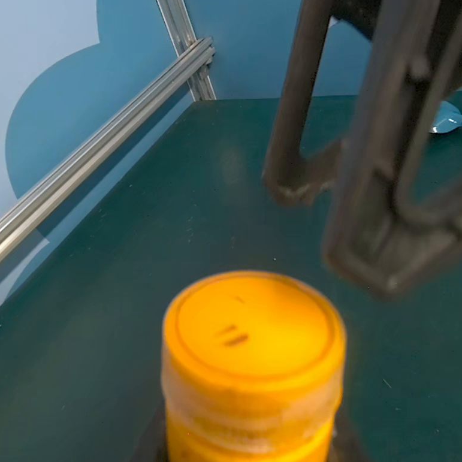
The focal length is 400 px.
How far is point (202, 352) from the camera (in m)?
0.065
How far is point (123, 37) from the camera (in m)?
0.642
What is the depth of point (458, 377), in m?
0.299
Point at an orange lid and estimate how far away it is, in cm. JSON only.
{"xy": [254, 332], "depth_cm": 6.9}
